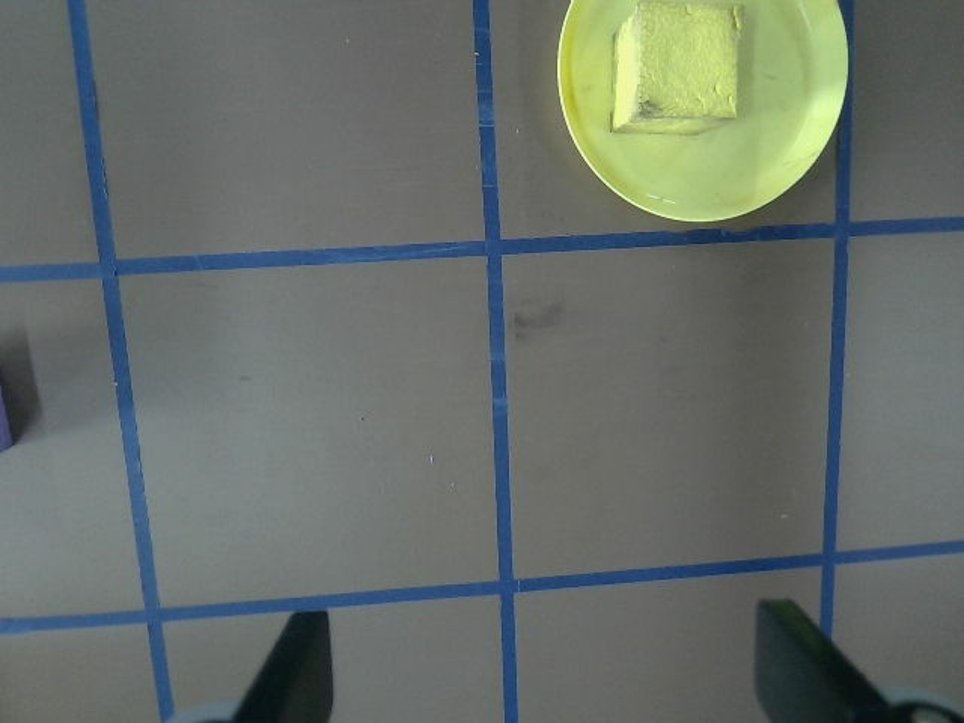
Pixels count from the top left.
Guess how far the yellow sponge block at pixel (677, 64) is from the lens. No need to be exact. 0.38 m.
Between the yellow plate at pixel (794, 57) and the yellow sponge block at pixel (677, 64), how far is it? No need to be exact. 0.12 m.
